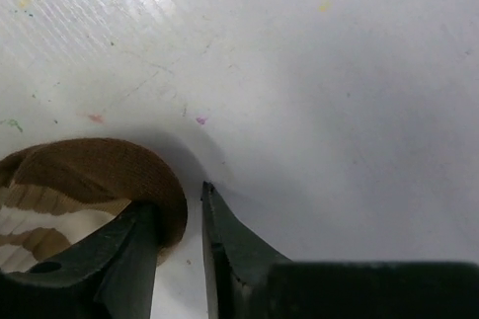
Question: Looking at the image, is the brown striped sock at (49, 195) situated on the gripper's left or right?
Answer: left

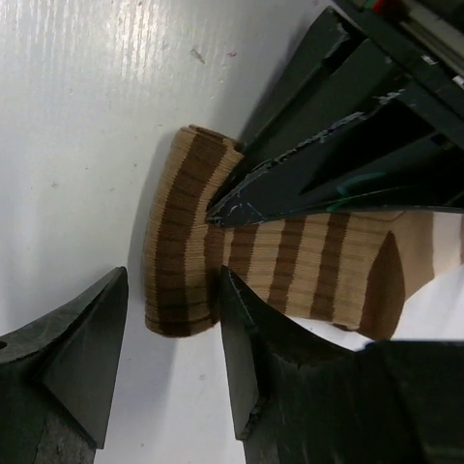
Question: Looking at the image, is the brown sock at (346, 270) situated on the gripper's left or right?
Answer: right

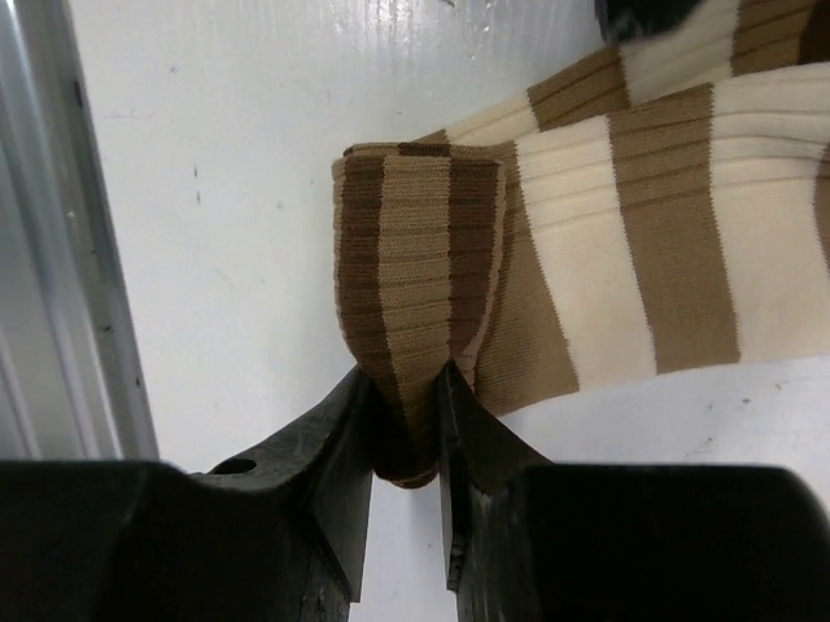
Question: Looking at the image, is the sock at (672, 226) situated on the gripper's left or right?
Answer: right

